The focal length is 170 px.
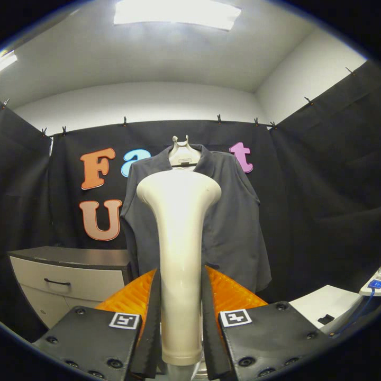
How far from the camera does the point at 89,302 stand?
38.8cm

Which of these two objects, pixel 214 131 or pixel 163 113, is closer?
pixel 214 131

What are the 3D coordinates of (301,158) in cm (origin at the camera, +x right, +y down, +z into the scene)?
(93.9, -31.3, 122.9)

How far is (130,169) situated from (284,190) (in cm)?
124.8

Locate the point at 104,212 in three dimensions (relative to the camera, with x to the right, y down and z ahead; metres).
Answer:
(-0.599, 0.177, 1.097)

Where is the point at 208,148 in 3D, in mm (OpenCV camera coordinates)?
(146, -395, 1360)

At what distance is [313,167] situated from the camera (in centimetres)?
111.1

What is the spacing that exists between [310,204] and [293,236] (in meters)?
0.322

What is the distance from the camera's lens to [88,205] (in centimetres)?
108.1

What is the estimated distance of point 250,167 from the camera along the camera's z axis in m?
1.336

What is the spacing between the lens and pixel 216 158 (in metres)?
0.639

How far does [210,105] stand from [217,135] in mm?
1034

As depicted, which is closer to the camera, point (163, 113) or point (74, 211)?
point (74, 211)

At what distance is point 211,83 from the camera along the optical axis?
2.247m

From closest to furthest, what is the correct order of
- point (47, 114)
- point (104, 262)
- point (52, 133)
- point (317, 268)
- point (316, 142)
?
1. point (104, 262)
2. point (317, 268)
3. point (316, 142)
4. point (52, 133)
5. point (47, 114)

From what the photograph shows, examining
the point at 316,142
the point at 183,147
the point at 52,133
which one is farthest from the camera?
the point at 52,133

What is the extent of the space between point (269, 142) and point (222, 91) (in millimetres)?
1503

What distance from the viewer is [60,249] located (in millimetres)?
637

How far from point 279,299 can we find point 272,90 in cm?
299.0

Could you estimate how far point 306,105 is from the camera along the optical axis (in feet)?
3.717

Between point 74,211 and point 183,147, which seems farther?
point 74,211

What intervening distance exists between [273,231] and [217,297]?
131.5 cm

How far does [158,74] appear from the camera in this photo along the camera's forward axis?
1.923 metres
